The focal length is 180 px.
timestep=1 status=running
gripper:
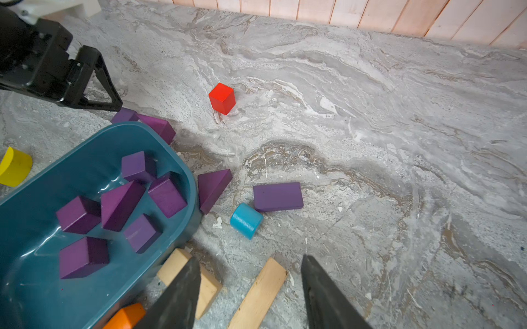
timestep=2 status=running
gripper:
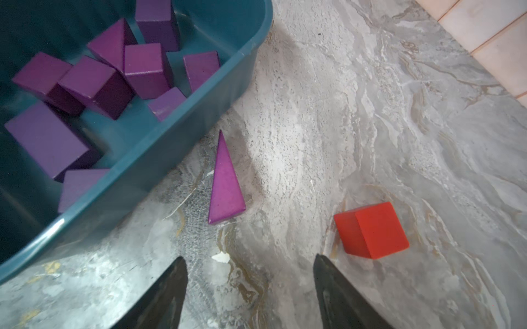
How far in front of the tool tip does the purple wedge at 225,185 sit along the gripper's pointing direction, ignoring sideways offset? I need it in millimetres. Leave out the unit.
42
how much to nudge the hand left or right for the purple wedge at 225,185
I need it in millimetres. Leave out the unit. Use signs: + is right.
-19
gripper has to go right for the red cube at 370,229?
Yes
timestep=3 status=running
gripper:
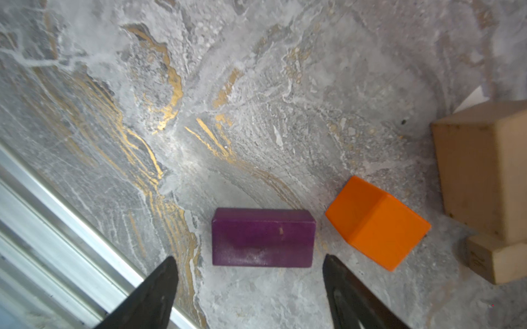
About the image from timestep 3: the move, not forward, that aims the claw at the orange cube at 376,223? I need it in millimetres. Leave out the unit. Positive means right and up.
[58, 25]
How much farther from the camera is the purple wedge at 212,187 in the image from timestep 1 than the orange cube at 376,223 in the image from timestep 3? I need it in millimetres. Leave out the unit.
140
